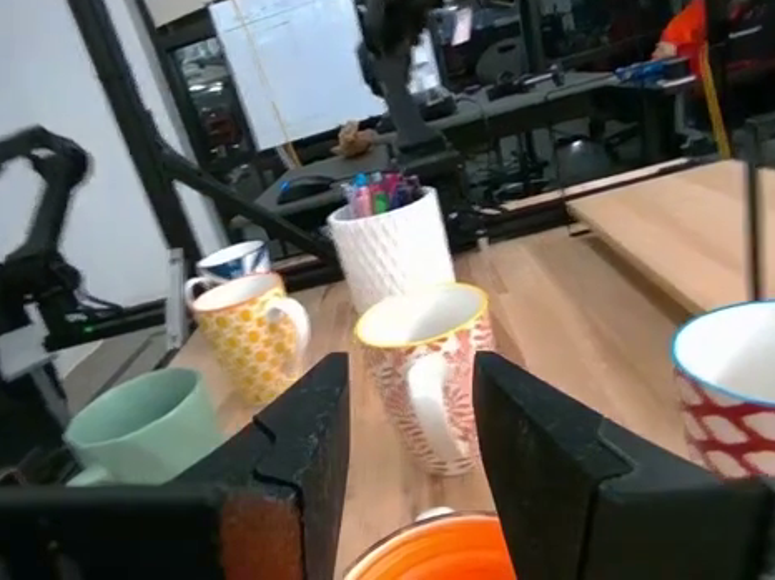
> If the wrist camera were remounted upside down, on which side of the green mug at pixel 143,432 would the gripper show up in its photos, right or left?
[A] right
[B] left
B
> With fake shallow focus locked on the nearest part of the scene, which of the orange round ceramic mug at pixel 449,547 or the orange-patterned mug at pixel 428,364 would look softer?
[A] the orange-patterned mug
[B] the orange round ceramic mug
A
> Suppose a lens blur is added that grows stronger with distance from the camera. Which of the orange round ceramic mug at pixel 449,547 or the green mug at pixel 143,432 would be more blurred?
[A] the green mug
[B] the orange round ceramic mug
A
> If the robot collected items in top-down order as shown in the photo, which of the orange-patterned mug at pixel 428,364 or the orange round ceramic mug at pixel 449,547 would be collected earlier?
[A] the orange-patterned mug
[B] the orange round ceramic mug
A
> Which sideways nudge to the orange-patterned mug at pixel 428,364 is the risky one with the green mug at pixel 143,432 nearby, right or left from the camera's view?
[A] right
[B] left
B
